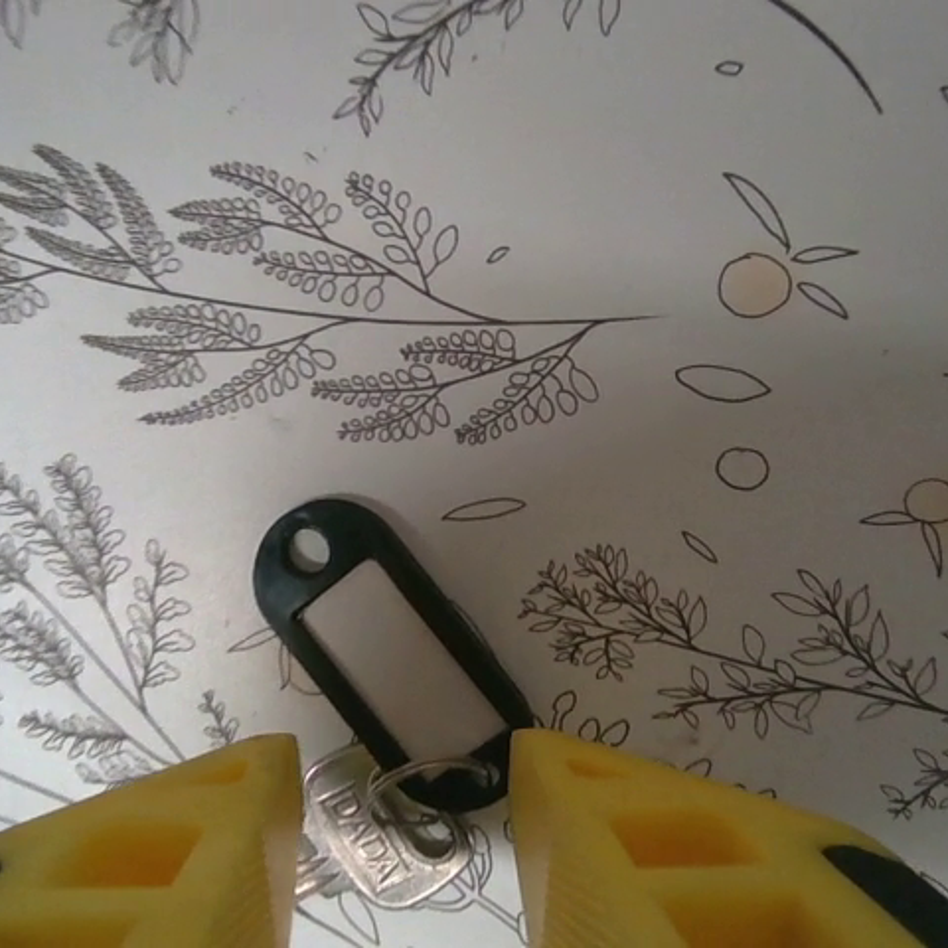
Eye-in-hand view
Input: Tearing strips off a print of this image starting at its bottom, which of the black tag near (392, 642) or the silver key near (382, 848) is torn away first?
Output: the silver key
Input: To crop the black tag near (392, 642) out of the photo while keeping the silver key near (382, 848), which edge should you trim from: bottom or top?
Output: top
